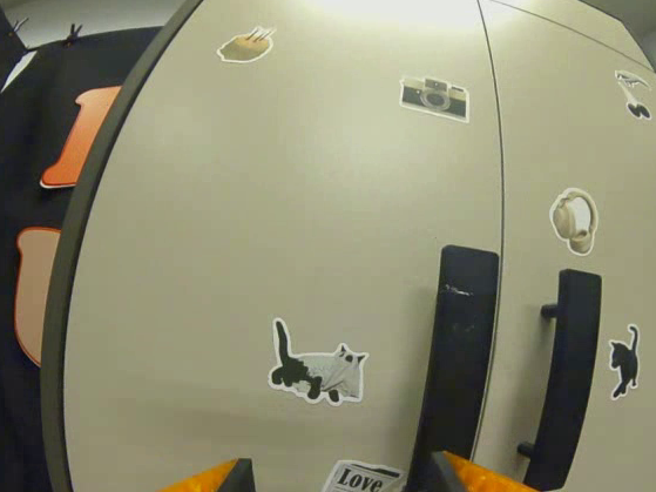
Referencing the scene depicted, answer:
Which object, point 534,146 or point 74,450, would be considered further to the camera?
point 534,146

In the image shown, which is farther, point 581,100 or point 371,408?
point 581,100

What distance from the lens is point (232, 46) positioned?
0.25m

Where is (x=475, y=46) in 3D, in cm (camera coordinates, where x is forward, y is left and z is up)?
(26.9, -12.5, 20.4)

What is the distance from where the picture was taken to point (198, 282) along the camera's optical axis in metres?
0.20

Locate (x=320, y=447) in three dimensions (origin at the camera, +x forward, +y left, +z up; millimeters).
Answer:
(180, 5, -126)

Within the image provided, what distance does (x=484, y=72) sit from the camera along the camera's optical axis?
10.19 inches

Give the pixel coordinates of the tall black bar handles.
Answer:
[458, 356]

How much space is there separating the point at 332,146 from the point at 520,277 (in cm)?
14.9

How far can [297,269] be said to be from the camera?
0.676ft

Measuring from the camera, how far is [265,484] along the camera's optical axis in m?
0.17

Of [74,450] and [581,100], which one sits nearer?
[74,450]

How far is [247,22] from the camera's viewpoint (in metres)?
0.26

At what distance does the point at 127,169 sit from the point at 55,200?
69.3 centimetres

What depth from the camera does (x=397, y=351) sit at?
19.7cm

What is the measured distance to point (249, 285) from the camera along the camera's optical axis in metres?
0.20

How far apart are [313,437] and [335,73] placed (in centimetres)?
27.1

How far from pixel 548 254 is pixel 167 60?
1.061 feet
